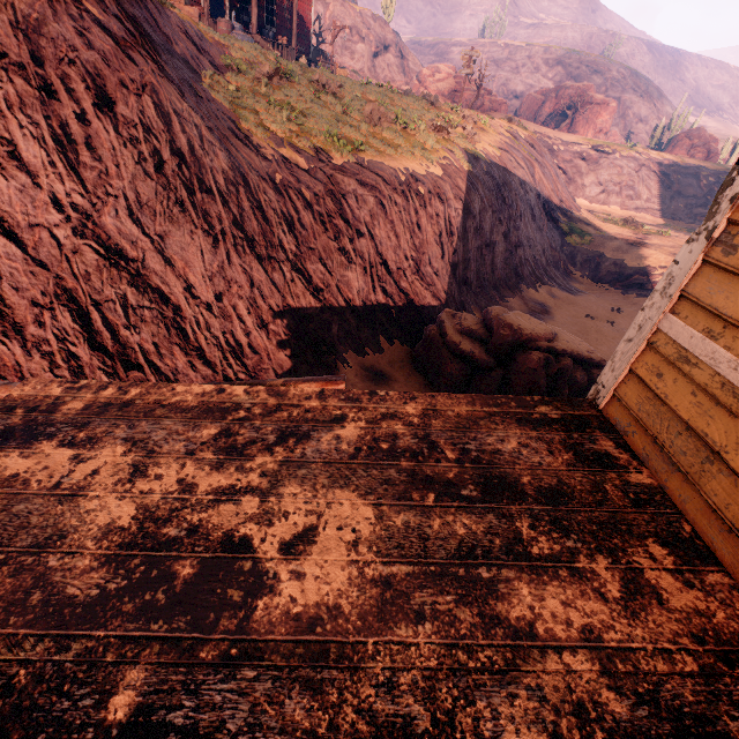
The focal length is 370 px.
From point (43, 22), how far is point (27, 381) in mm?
7625

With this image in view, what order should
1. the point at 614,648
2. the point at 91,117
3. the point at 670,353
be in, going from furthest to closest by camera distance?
the point at 91,117 > the point at 670,353 > the point at 614,648

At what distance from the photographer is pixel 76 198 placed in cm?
665

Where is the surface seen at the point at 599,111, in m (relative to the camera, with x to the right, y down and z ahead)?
(27.16, -30.43, 43.56)

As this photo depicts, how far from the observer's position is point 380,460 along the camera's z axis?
230 centimetres

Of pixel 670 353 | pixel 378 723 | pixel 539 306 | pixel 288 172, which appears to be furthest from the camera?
pixel 539 306

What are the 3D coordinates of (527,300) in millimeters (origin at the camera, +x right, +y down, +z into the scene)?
(7052, -3074, 16531)

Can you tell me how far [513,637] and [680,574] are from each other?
951 millimetres

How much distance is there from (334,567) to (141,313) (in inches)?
285

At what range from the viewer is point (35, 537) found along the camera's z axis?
1.80m

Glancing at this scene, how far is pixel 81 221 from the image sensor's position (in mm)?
6684

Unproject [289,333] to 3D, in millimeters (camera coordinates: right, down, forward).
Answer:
(-2002, -907, 9219)

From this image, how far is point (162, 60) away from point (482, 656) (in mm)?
11349

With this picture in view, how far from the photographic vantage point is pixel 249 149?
9.60 m

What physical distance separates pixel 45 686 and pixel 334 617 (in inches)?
42.0

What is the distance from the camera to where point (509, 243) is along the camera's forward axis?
1712cm

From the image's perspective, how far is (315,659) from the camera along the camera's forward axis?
4.75 ft

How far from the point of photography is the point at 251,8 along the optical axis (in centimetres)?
2058

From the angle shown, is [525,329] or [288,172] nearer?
[525,329]

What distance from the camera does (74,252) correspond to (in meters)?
6.62

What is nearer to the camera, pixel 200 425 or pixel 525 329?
pixel 200 425

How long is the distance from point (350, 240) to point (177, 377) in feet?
19.8

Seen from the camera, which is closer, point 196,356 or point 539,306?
point 196,356
